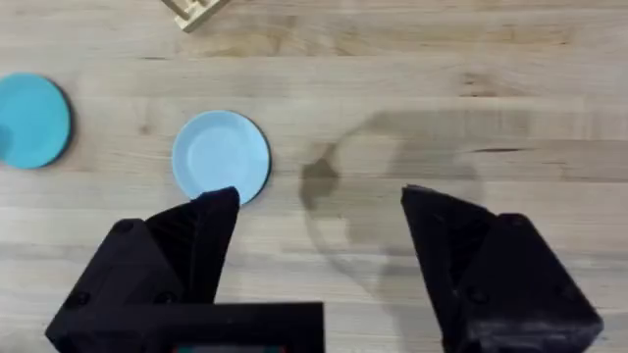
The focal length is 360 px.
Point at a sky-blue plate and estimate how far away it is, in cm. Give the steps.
Position in the image: (221, 155)
Endpoints: (172, 150), (271, 161)
Size in the image = √((271 - 172)² + (161 - 150)²) = 100 px
True size ≈ 11.7 cm
Distance = focal length × true size / size in the image = 360 × 11.7 / 100 = 42.1 cm
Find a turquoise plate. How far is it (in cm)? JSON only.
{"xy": [29, 120], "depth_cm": 43.4}
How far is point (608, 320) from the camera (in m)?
0.393
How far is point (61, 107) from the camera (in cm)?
42.7
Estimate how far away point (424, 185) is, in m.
0.402
